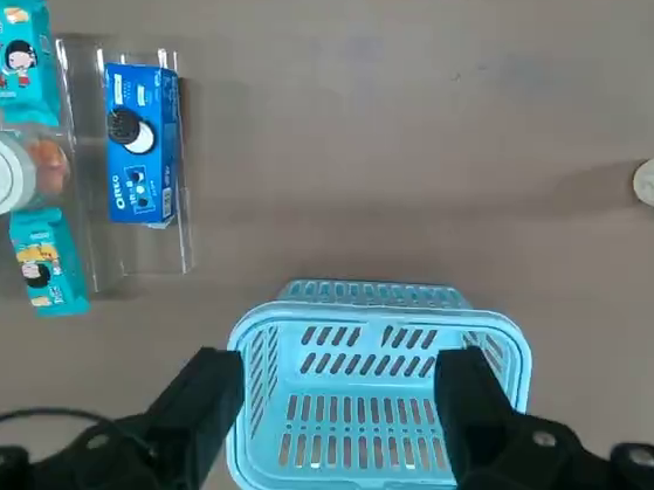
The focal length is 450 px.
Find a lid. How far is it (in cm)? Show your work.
Pixel: (14, 173)
Edges: (14, 137), (14, 209)
Span in pixels = 209 - 137 = 72 px
Physical span ≈ 6.8 cm
Distance = focal length × physical span / span in pixels = 450 × 6.8 / 72 = 42.5 cm
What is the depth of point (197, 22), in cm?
55.5
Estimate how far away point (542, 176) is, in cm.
61.5
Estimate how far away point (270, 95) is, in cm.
57.7
